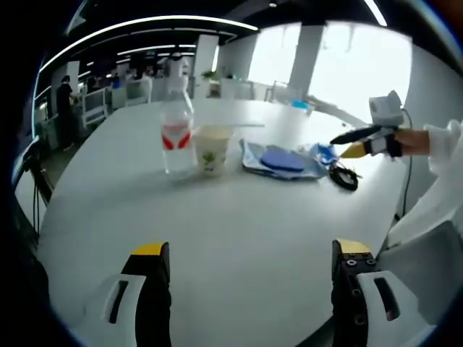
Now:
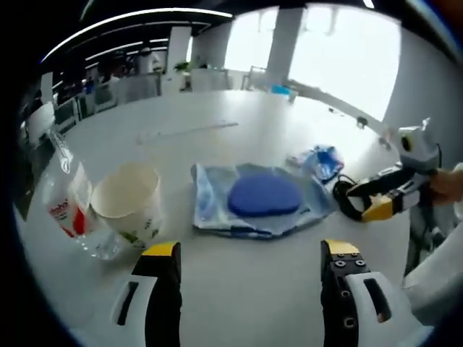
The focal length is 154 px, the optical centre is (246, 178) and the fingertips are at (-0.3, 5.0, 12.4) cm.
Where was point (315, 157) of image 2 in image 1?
[316, 148]
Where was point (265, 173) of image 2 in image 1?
[283, 151]
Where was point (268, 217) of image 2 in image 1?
[284, 170]
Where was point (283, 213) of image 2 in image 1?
[294, 170]
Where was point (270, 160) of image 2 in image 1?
[287, 148]
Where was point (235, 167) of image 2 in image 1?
[265, 146]
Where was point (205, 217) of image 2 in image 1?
[249, 163]
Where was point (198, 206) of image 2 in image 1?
[245, 157]
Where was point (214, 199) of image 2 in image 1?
[253, 157]
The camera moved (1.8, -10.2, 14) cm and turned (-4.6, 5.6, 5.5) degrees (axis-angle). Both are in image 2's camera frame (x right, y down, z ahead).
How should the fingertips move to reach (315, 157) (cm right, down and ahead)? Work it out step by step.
Same point in image 1: (316, 148)
Lens distortion: too large to triangulate
Depth ~ 28.0 cm
Right of the camera ~ 13.4 cm
Down from the camera ~ -4.0 cm
Offset = (right, down, depth) - fingertips = (13.4, -4.0, 28.0) - (-0.3, 5.0, 12.4) = (13.7, -9.0, 15.6) cm
Is that point where the fingertips would close? no
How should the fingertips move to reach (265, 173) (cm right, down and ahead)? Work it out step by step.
Same point in image 1: (283, 151)
Lens distortion: small
With the camera's turn undone = (283, 151) rotated by (4.6, -5.6, -5.5) degrees = (265, 136)
Shift in y = 136 - 173 = -37 px
Pixels from centre = 136 - 178 = -42 px
Depth = (focal length * move down - pixels from centre * move ahead) / shift = (154 * (-10.2) - (-42) * 14) / (-37) = (-1570.8 - (-588)) / (-37) = -982.8 / (-37) = 26.6 cm
Right of the camera = (x - centre x) * depth / focal length = (265 - 246) * 26.6 / 154 = 3.3 cm
Down from the camera = (y - centre y) * depth / focal length = (173 - 178) * 26.6 / 154 = -0.9 cm
Offset = (right, down, depth) - fingertips = (3.3, -0.9, 26.6) - (-0.3, 5.0, 12.4) = (3.6, -5.9, 14.2) cm
Is that point where the fingertips would close? no
